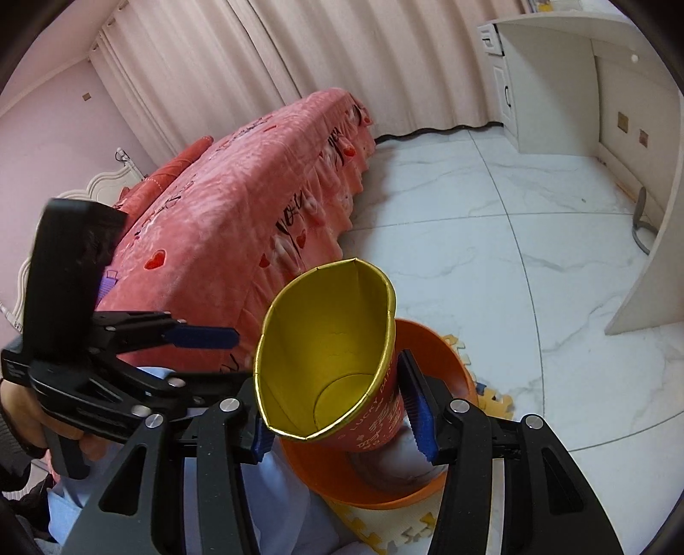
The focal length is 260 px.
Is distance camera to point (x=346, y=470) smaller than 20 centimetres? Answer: nope
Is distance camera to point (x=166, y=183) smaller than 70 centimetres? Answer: nope
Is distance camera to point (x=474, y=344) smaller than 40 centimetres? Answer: nope
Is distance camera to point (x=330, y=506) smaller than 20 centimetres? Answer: nope
